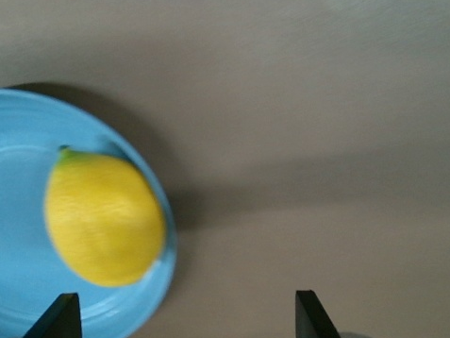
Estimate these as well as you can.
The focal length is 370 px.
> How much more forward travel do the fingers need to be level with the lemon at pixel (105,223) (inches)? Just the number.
1.7
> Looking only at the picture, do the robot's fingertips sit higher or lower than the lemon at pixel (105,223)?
lower
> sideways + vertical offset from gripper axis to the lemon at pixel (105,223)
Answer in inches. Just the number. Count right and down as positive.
[-1.9, -0.8]
